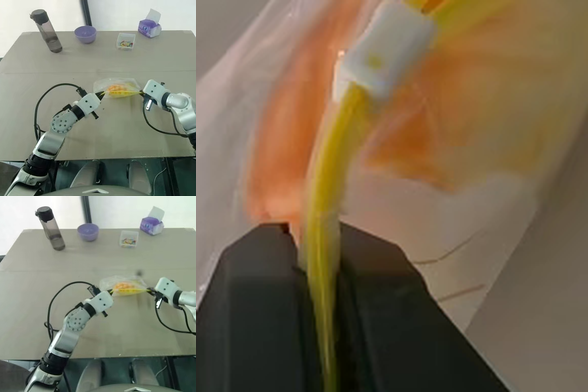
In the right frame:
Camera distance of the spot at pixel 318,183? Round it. 8 cm
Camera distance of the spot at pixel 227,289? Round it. 7 cm
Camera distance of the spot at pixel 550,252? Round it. 18 cm
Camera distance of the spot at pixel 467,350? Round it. 7 cm
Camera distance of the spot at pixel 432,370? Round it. 7 cm
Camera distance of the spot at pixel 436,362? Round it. 7 cm
